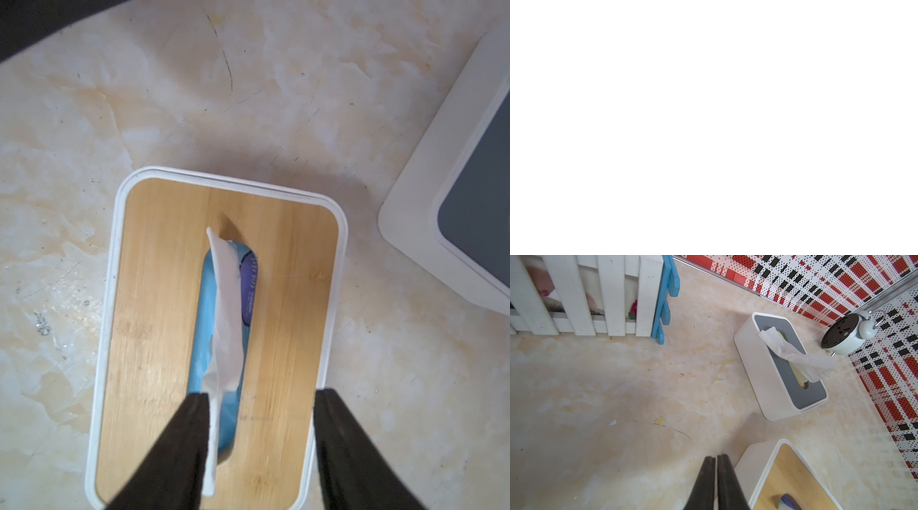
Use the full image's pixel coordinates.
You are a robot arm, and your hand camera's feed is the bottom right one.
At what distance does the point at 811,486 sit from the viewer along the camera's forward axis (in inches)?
7.08

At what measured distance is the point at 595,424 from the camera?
0.155 meters

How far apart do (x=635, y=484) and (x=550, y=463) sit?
72mm

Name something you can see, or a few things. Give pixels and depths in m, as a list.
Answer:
- crumpled tissue (797, 357): 0.227 m

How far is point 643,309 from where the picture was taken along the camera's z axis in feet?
0.564

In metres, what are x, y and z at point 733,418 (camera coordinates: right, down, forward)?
(0.031, 0.053, 0.237)

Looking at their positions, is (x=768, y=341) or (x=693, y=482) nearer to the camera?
(x=693, y=482)

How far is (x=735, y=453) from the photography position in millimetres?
216

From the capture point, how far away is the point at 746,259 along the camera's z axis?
1.342 feet

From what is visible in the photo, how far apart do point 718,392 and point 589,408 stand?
6.35 inches

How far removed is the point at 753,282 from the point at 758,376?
0.347 meters

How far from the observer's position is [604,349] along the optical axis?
0.608 ft

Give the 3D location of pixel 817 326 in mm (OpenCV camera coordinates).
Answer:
(397, -203, 572)

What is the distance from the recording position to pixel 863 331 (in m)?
0.408

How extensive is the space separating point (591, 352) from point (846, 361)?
0.771m

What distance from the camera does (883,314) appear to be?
577 millimetres

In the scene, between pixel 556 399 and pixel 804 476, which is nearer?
pixel 556 399

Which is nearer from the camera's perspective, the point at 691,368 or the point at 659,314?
the point at 659,314
